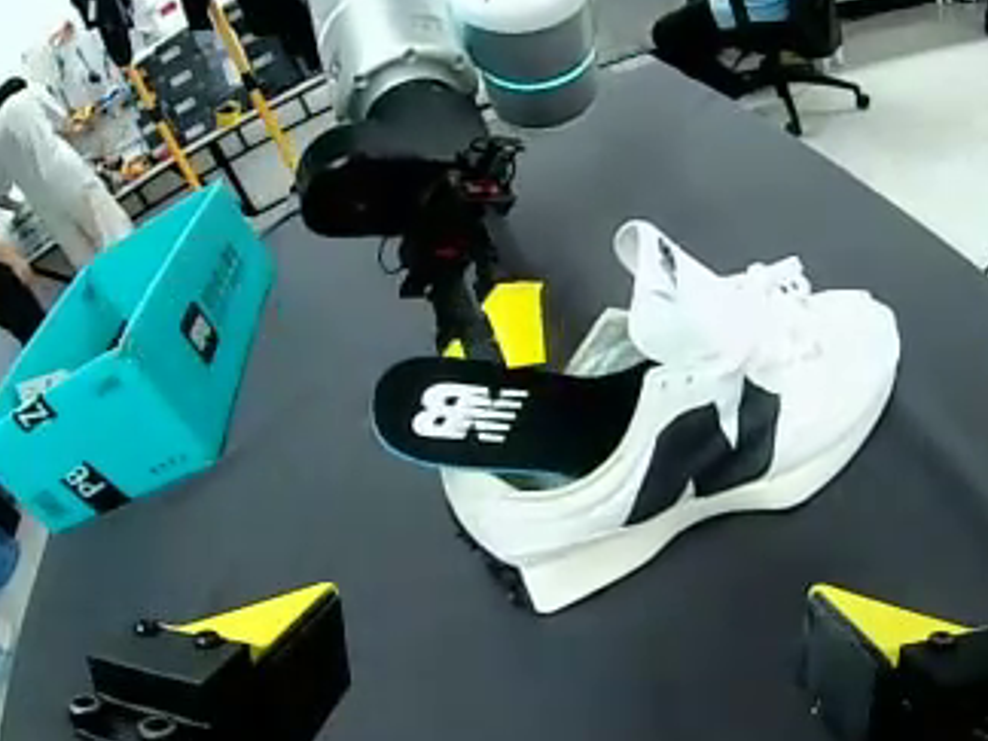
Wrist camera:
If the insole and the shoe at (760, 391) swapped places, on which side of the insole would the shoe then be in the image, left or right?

left

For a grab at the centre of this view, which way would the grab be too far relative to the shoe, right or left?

left

